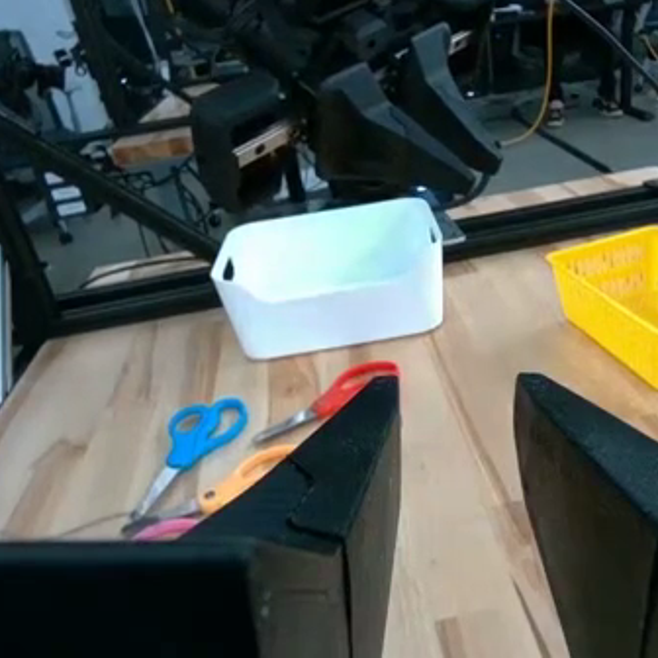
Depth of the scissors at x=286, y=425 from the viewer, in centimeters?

About 46.1 centimeters

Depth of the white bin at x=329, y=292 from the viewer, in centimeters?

About 52.4 centimeters

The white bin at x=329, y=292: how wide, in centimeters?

About 18.6 centimeters

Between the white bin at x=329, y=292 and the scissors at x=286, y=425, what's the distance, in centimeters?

About 11.8 centimeters

